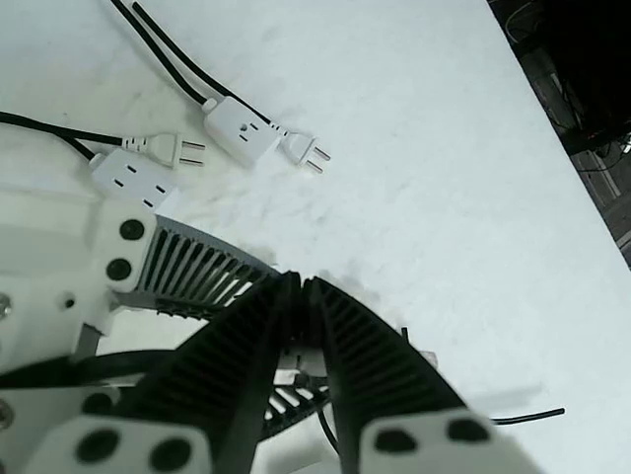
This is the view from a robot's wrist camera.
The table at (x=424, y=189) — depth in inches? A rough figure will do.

about 15 inches

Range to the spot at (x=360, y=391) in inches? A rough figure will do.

about 4 inches

